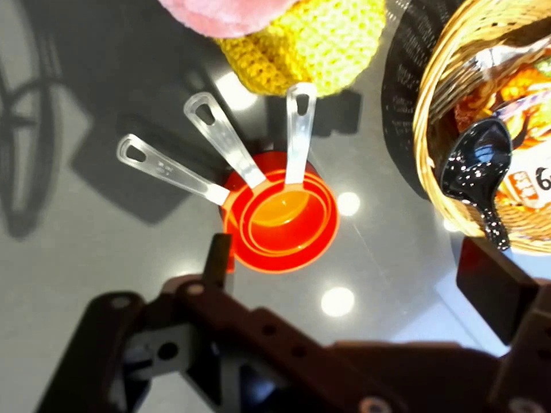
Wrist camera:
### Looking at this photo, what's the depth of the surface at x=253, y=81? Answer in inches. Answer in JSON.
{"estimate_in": 11.5}

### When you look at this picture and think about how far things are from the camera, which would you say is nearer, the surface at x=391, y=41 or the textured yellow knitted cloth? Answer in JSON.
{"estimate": "textured yellow knitted cloth"}

